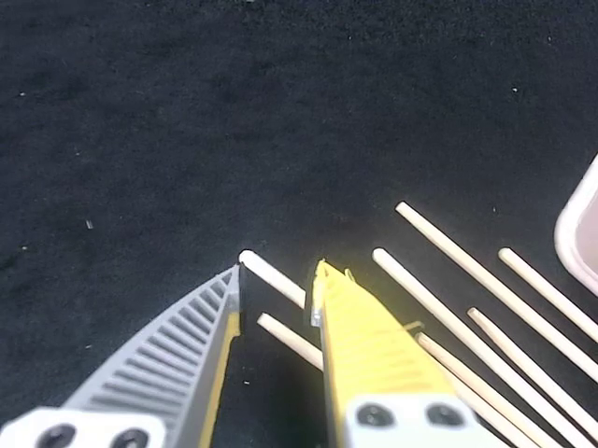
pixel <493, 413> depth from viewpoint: 16cm
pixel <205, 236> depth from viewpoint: 16cm
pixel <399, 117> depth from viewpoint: 19cm
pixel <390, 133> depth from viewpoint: 18cm
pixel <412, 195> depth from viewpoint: 18cm
